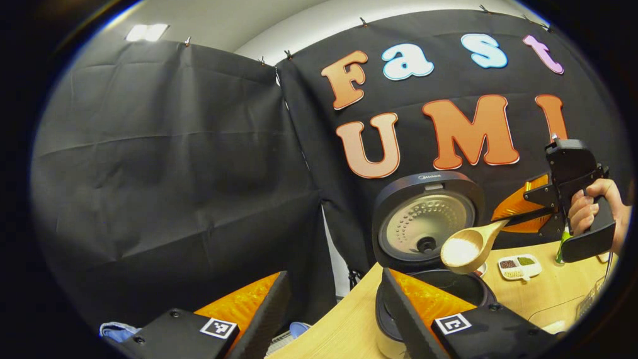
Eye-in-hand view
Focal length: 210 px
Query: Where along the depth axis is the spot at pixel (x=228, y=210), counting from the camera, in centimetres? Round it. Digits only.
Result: 67
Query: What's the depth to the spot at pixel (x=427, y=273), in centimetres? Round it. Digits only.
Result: 37
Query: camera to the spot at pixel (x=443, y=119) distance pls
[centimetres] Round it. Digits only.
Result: 63
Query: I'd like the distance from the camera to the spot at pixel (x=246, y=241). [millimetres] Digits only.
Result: 689
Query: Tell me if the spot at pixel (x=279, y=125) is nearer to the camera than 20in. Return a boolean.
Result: False
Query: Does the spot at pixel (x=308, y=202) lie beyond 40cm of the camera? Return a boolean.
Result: True
